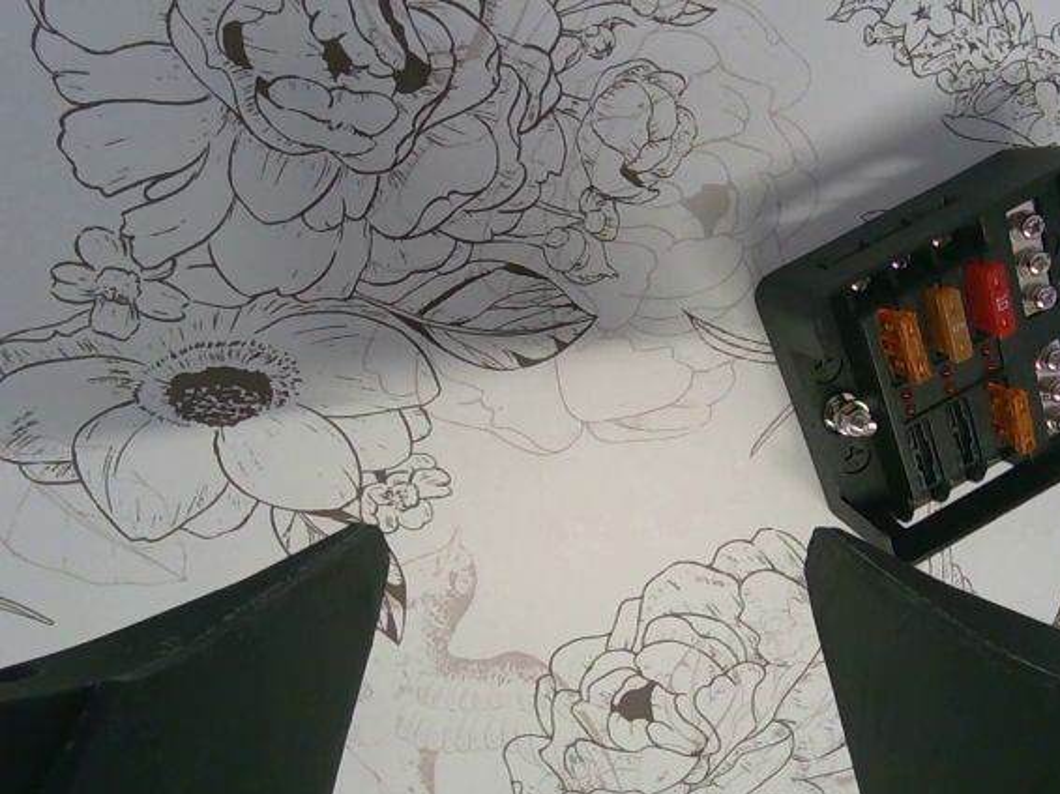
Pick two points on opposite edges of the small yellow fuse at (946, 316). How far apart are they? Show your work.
Actual size ≈ 2.0 cm
Endpoints: (941, 287), (955, 362)
Apparent size = √((955 - 941)² + (362 - 287)²) = 76 px
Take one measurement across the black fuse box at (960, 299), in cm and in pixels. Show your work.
Actual size ≈ 9.0 cm
Endpoints: (908, 200), (1056, 482)
Apparent size = √((1056 - 908)² + (482 - 200)²) = 318 px
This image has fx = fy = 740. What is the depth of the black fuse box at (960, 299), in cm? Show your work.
Depth = focal length × actual size / apparent size = 740 × 9.0 / 318 = 20.9 cm
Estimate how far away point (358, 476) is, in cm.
19.0
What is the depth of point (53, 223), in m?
0.155
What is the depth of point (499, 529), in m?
0.205
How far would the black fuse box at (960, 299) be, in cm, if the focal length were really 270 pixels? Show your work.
Depth = focal length × actual size / apparent size = 270 × 9.0 / 318 = 7.6 cm
